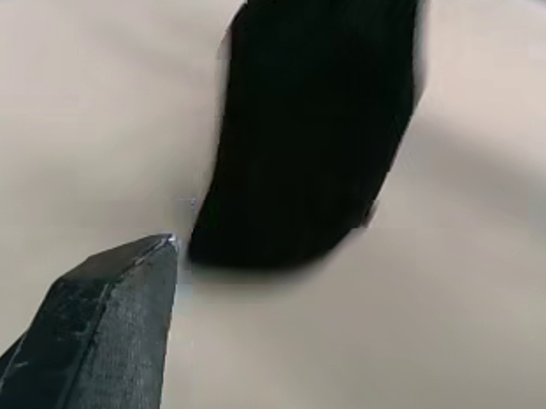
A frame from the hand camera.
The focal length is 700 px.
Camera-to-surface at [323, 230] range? 24.2 cm
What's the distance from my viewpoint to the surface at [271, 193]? 23.0 cm
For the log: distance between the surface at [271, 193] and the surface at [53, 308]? 15.9 cm
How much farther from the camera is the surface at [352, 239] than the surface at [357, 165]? 4.8 cm
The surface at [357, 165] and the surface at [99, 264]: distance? 15.3 cm
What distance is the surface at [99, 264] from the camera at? 8.3 cm
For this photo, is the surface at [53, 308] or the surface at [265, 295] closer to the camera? The surface at [53, 308]
